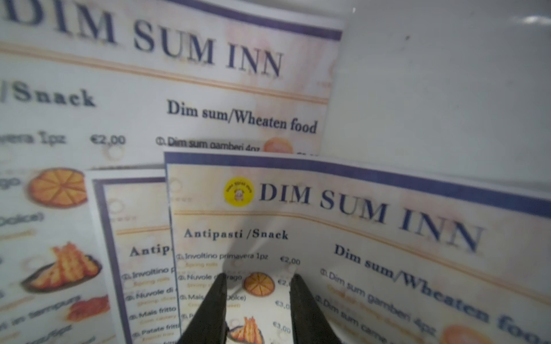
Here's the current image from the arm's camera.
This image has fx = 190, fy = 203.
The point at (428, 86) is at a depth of 60 mm.
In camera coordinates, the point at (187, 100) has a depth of 68 mm.
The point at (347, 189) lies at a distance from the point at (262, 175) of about 35 mm.
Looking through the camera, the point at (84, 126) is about 63 mm away.
